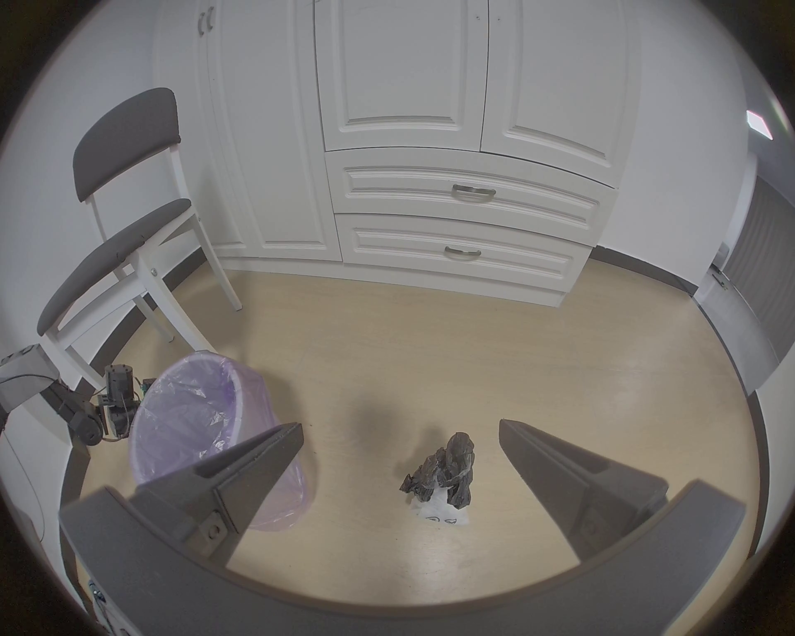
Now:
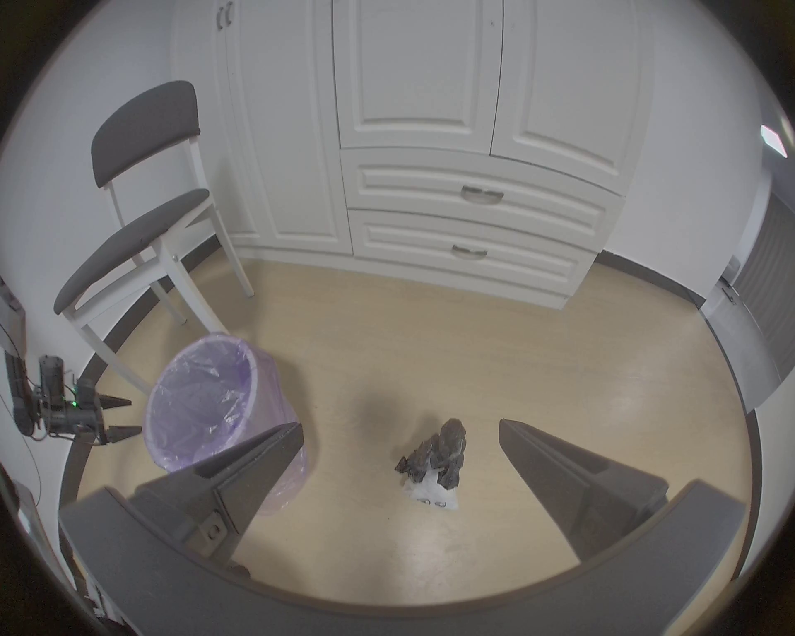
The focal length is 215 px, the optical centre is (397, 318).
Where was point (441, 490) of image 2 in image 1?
[451, 508]
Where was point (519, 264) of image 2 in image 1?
[514, 263]
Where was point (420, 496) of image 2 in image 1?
[428, 514]
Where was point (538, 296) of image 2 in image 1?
[534, 294]
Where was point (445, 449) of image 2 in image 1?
[453, 466]
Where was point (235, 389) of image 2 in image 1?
[223, 411]
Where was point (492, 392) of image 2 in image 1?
[495, 397]
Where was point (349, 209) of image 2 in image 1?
[336, 214]
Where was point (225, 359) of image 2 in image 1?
[210, 379]
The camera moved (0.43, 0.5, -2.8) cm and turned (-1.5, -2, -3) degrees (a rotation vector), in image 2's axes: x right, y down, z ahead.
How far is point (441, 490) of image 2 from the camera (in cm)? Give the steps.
Same point in image 1: (451, 508)
Lens distortion: too large to triangulate
Depth by eye ≈ 29.9 cm
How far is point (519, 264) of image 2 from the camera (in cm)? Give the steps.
Same point in image 1: (514, 263)
Lens distortion: too large to triangulate
Depth by eye ≈ 61.1 cm
